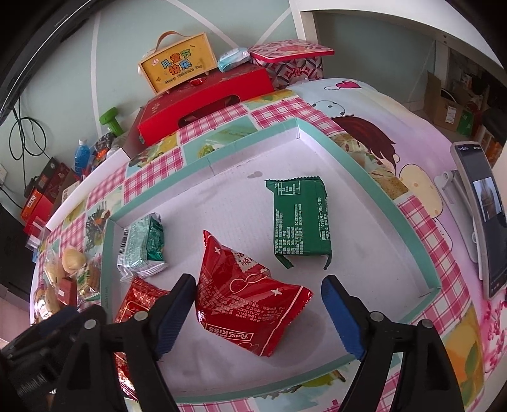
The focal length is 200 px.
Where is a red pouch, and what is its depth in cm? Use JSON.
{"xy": [250, 304], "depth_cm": 9.5}
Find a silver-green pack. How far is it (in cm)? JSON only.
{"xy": [142, 247], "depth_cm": 17.1}
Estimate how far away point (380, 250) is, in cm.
13.6
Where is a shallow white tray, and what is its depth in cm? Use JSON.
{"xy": [369, 227], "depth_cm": 14.8}
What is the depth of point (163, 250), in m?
0.196
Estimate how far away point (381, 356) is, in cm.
4.5
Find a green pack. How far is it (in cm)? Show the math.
Location: (301, 218)
Edges: (273, 226), (328, 221)
Span in the image = sqrt((328 - 273)^2 + (226 - 221)^2) = 55 px
True span ≈ 4.1 cm
Distance = focal length * true span / span in the image = 200 * 4.1 / 55 = 14.9 cm
